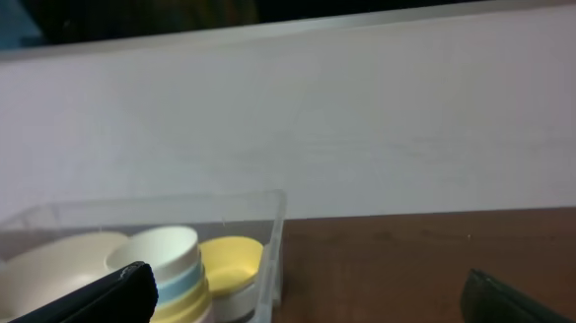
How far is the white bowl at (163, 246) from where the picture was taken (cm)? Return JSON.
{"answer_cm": 29.1}
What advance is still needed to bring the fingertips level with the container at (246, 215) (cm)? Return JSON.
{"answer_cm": 32.4}
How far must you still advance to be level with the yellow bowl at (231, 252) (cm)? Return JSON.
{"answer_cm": 29.4}
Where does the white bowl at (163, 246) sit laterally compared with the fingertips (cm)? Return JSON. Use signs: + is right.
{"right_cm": -13.0}
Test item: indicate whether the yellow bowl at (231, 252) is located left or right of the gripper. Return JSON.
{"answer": "left"}
